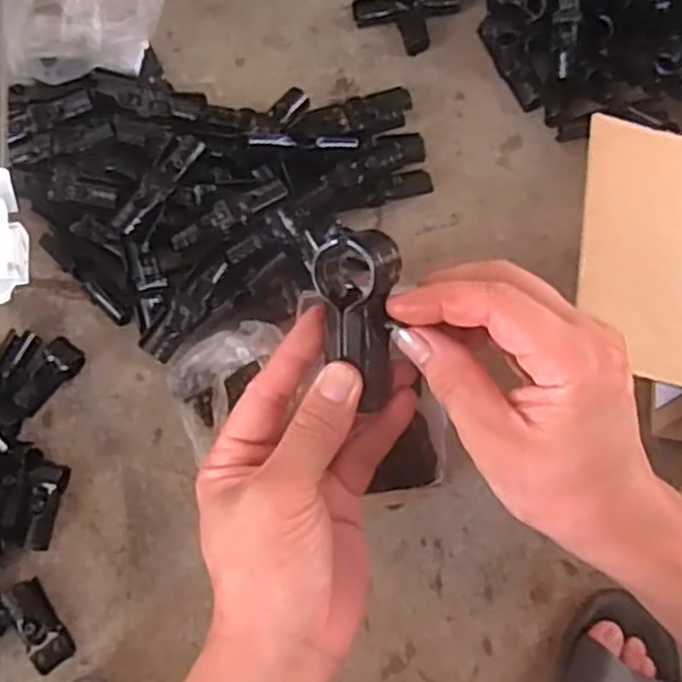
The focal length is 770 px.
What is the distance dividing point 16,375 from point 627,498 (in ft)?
2.068

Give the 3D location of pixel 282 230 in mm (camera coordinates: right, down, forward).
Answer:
(-65, -121, 823)

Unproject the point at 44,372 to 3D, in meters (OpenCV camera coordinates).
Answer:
(-0.306, 0.030, 0.785)

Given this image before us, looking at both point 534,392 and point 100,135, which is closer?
point 534,392

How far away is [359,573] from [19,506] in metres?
0.494

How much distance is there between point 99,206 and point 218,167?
13.5cm

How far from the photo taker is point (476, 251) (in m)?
0.898

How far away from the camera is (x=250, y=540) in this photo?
326mm

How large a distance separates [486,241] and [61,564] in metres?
0.568

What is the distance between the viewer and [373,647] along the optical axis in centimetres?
75.9

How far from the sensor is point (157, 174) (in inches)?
31.21

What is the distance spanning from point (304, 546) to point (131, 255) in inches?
21.35

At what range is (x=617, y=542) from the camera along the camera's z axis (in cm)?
33.6

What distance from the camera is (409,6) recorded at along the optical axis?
3.131 feet

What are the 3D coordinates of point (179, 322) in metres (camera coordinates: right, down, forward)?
(-0.169, -0.021, 0.794)

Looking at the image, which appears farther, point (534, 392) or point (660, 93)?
point (660, 93)

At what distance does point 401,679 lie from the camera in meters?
0.753

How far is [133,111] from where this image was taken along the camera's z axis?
87.5cm

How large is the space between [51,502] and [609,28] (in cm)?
80.7

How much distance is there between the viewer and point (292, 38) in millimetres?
964
